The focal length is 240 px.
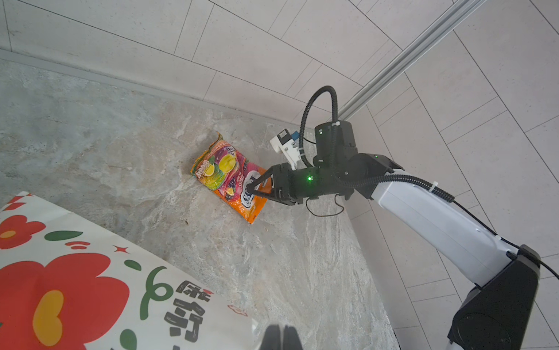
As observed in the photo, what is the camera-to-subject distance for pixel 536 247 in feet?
1.744

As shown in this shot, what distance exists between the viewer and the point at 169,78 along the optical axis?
548 millimetres

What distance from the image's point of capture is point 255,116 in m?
0.702

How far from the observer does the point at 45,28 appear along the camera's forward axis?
0.409 meters

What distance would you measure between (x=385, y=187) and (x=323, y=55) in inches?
15.43

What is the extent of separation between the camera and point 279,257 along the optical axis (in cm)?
52.3

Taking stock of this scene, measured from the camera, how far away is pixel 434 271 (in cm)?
66.8

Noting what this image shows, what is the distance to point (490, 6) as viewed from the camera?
63.7 centimetres

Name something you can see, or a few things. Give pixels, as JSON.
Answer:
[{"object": "white paper bag", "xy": [52, 304]}]

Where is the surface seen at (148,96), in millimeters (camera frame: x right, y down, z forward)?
(-270, -147, 513)

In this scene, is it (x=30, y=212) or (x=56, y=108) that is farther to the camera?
(x=56, y=108)

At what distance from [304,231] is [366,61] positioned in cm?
47.6

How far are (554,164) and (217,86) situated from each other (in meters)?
0.765

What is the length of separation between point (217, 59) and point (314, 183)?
33.1cm

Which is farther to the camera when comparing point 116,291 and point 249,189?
point 249,189

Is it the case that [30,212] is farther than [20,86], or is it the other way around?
[20,86]

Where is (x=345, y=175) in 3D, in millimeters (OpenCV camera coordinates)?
(121, 3, 447)

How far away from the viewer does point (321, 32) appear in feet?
1.919
